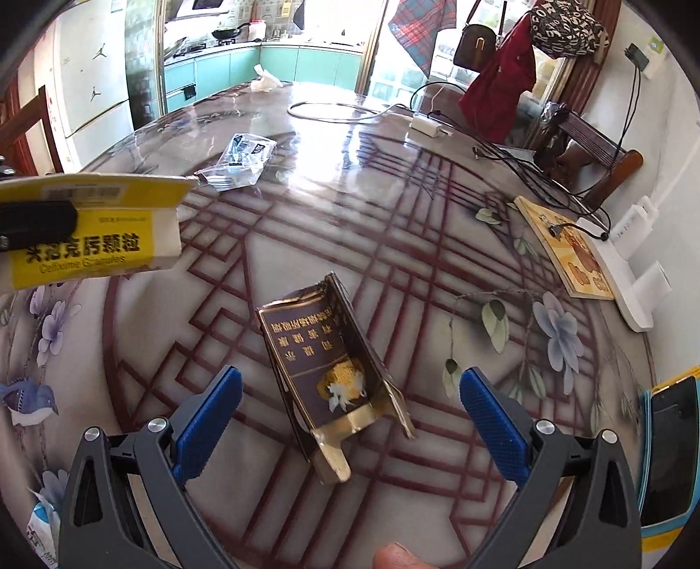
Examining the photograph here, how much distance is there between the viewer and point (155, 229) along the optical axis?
0.100 m

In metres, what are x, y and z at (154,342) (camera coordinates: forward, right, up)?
(0.118, -0.109, -0.026)

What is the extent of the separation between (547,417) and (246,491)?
18.6 centimetres

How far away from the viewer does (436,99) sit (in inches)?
29.20

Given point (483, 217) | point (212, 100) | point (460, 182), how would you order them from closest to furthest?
point (483, 217), point (460, 182), point (212, 100)

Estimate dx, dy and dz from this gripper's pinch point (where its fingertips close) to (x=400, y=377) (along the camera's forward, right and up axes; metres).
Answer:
(0.007, 0.025, -0.007)

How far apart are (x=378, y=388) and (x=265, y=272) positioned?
3.90 inches

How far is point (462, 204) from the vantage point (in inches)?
9.73

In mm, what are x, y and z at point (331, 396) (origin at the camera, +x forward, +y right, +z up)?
(110, -8, -44)

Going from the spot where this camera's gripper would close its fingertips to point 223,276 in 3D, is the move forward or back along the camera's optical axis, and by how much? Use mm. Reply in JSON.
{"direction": "forward", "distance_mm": 21}

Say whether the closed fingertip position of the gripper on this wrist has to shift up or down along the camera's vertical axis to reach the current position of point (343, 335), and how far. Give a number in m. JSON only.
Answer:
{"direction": "up", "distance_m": 0.018}

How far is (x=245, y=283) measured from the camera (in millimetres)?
151

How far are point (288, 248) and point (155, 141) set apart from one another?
290mm

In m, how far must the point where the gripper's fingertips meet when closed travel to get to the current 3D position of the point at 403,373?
0.029

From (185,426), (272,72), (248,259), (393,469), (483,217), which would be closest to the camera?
(185,426)

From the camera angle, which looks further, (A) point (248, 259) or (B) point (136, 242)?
(A) point (248, 259)

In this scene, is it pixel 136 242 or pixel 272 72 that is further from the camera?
pixel 272 72

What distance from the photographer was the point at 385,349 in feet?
0.472

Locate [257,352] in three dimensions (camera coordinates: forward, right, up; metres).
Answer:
(0.130, -0.048, -0.029)

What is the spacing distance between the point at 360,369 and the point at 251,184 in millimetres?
169

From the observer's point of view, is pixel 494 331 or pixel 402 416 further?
pixel 494 331

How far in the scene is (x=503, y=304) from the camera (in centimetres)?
18.1

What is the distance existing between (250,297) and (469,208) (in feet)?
0.733

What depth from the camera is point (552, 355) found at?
16.2 centimetres

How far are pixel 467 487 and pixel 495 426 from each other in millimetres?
64

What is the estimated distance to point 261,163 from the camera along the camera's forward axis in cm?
21.1

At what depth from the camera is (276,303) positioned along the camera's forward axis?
0.126 metres
